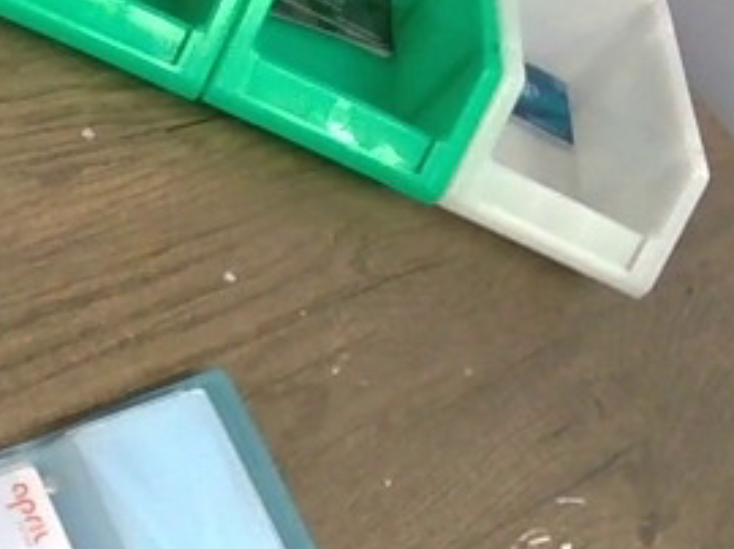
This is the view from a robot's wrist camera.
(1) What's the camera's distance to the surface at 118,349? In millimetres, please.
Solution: 396 millimetres
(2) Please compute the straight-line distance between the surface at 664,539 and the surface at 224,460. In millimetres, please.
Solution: 224 millimetres
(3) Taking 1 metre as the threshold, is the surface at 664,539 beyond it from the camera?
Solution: No
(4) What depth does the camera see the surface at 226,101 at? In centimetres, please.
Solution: 45.6 centimetres
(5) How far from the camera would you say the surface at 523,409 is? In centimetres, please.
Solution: 49.7 centimetres
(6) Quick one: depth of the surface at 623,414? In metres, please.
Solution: 0.533 metres
